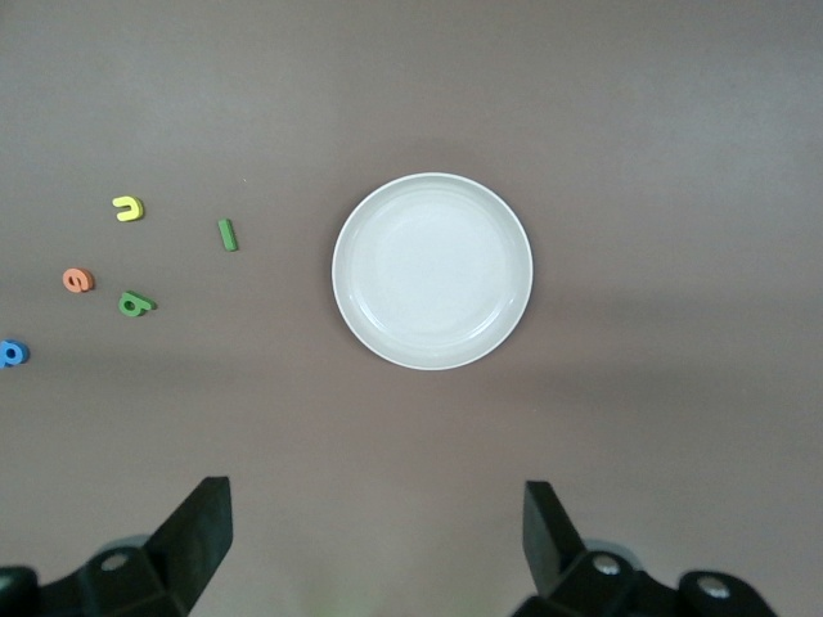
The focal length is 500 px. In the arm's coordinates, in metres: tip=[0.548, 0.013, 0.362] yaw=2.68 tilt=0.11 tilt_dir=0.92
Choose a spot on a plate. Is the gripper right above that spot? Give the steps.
Plate: at (432, 253)
Going straight down, the gripper lands at: (408, 290)
Error right in the image ≈ 0.025 m
Error up in the image ≈ 0.037 m
Image right, in the arm's axes = (cos(yaw), sin(yaw)) = (cos(2.68), sin(2.68)) = (-0.895, 0.445)
Image up, in the arm's axes = (-sin(yaw), cos(yaw)) = (-0.445, -0.895)
Move = error right × image right + error up × image up = 0.025 × (-0.895, 0.445) + 0.037 × (-0.445, -0.895) = (-0.039, -0.022) m
Goal = tip + move = (0.548, 0.013) + (-0.039, -0.022) = (0.509, -0.009) m
Distance to move = √((-0.039)² + (-0.022)²) = 0.045 m
Lined up (within 0.02 m)? 0.045 ≥ 0.02, so no
